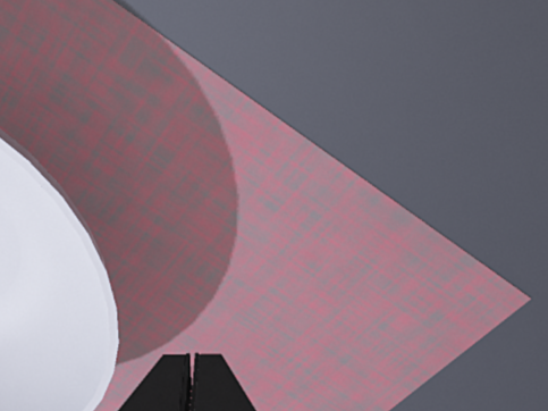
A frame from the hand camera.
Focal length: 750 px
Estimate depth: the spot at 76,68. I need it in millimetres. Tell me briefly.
246 mm, roughly.
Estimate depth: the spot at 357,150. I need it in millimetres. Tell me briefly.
251 mm, roughly.
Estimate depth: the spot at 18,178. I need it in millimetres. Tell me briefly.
261 mm, roughly.
